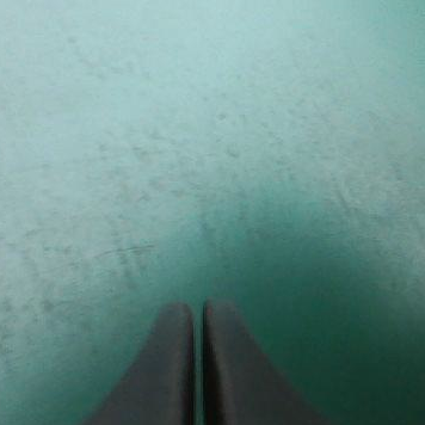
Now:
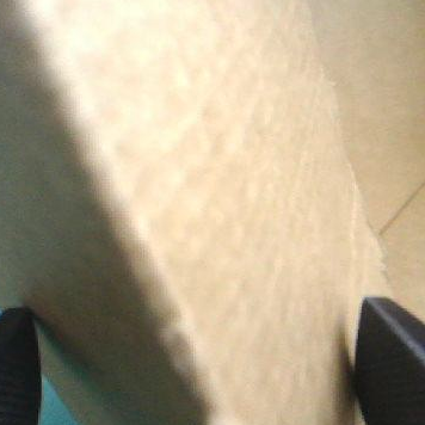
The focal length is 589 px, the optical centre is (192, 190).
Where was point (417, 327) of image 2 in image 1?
on the gripper
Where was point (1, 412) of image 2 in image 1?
on the gripper
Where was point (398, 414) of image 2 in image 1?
on the gripper
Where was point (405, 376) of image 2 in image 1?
on the gripper
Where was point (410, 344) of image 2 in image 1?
on the gripper
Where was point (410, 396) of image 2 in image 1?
on the gripper
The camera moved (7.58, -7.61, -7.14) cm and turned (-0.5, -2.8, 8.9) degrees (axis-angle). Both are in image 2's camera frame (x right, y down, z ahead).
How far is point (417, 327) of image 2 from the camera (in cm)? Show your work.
Match in image 1: it moves with the camera, so can't triangulate
Depth ≈ 10.1 cm
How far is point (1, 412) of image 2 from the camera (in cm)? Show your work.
Match in image 1: it moves with the camera, so can't triangulate
Depth ≈ 9.7 cm
